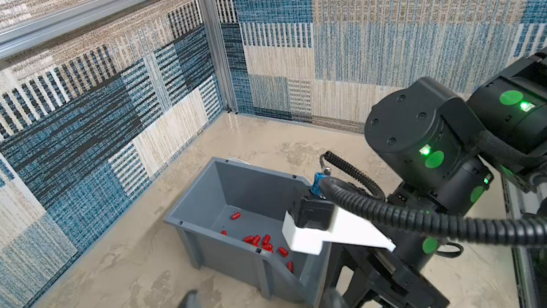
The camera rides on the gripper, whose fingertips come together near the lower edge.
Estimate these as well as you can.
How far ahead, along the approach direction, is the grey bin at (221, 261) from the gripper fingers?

28.1 centimetres

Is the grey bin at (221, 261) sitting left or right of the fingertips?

Left

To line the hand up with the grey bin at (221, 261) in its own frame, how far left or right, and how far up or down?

7.0 centimetres left and 29.6 centimetres down

